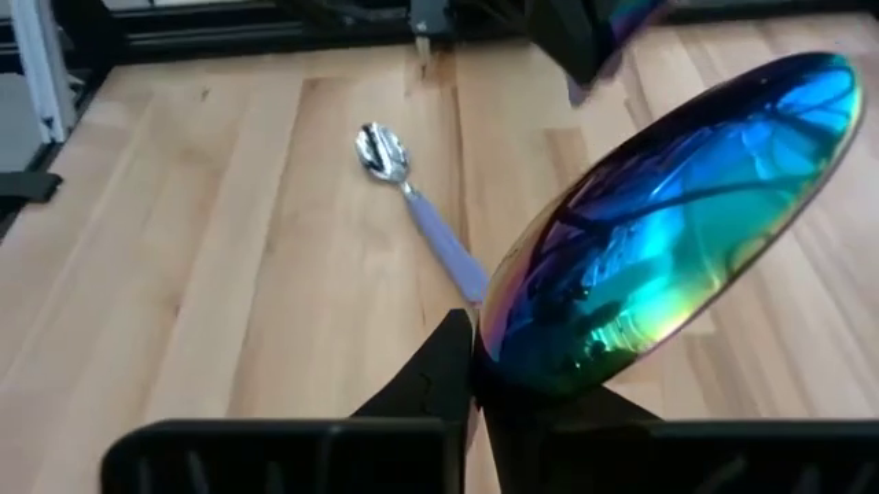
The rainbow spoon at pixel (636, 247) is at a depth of 6.3 centimetres.
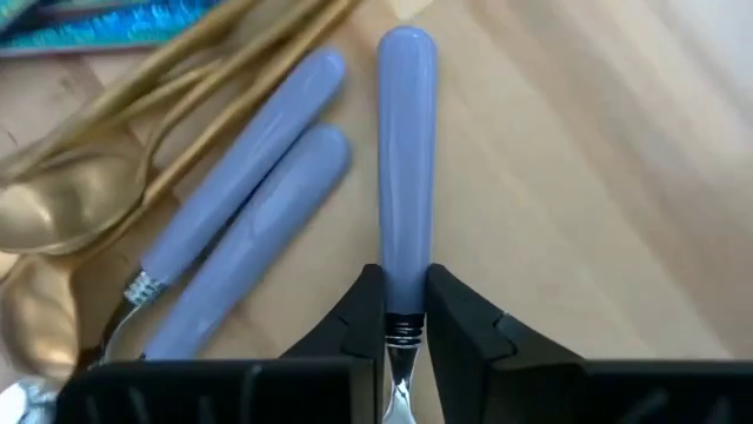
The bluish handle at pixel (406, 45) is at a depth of 10.3 centimetres.
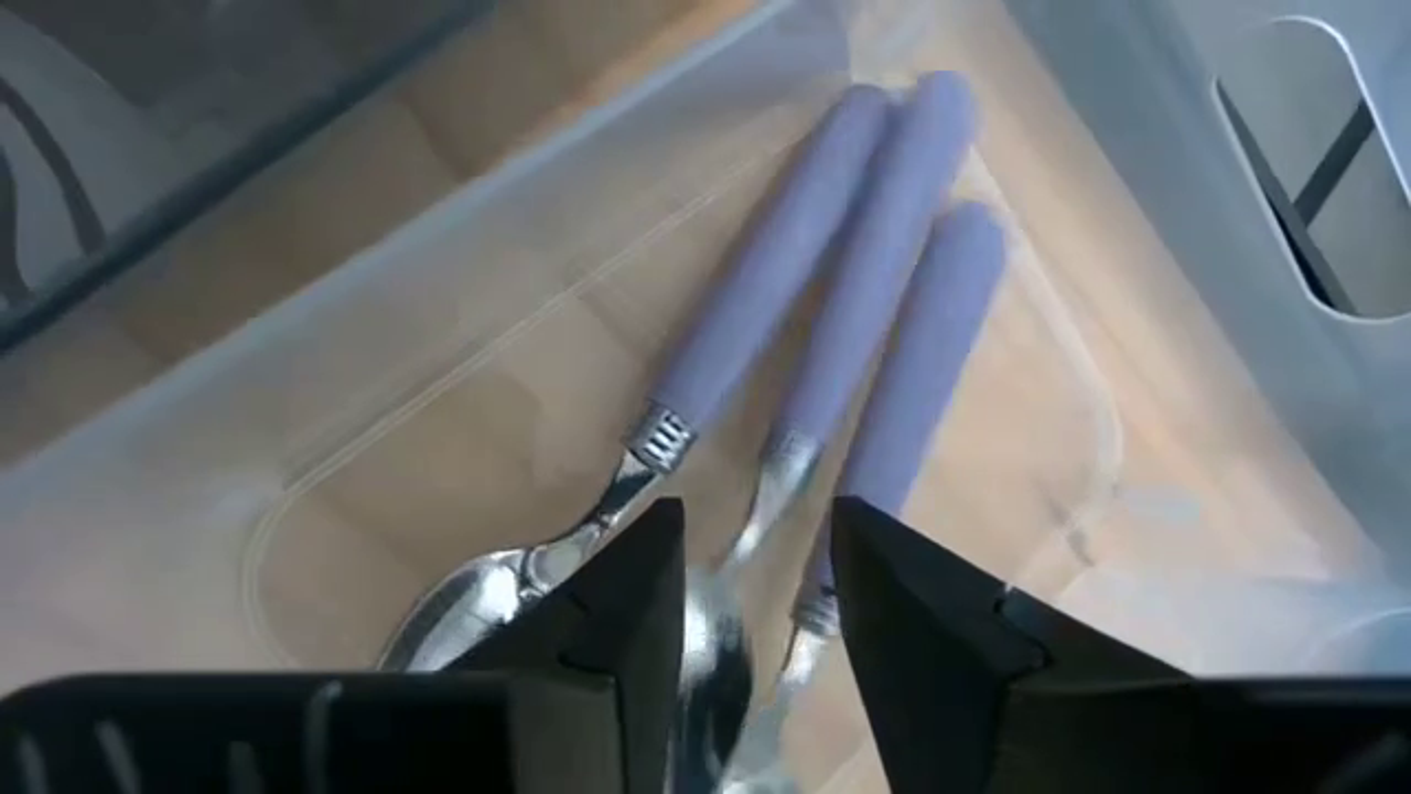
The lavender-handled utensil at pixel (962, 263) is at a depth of 15.1 centimetres.
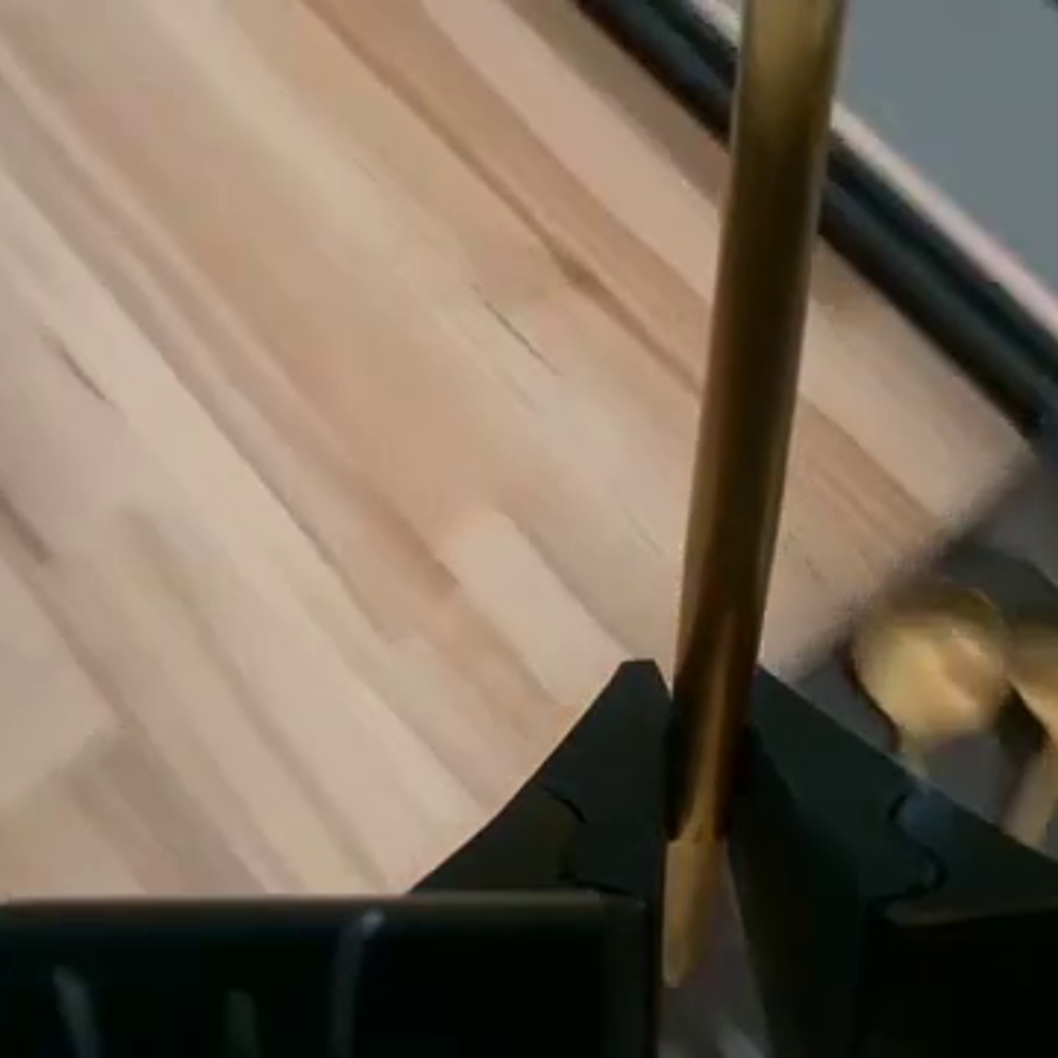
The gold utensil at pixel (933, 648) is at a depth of 24.2 centimetres.
